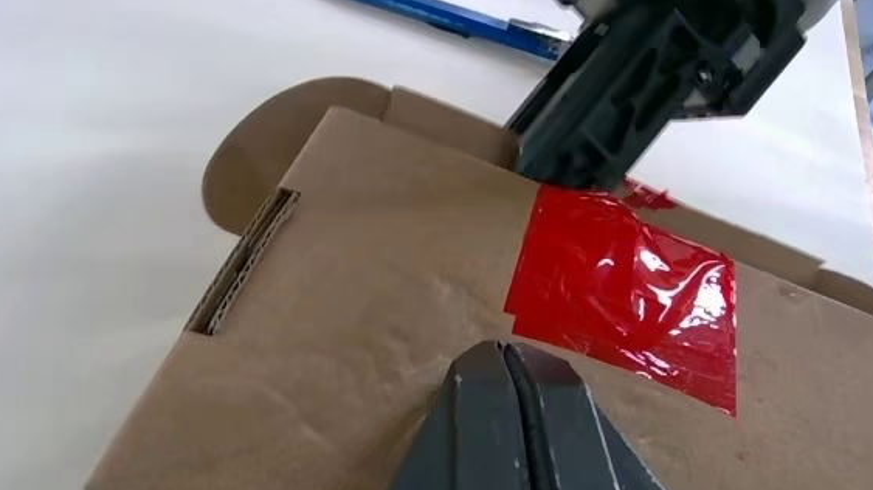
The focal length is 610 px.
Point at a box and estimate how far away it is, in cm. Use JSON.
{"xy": [242, 476], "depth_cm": 8.5}
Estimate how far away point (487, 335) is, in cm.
10.9
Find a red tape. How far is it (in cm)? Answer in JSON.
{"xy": [611, 289], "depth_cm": 12.2}
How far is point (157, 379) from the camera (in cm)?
9.1
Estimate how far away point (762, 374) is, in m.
0.119
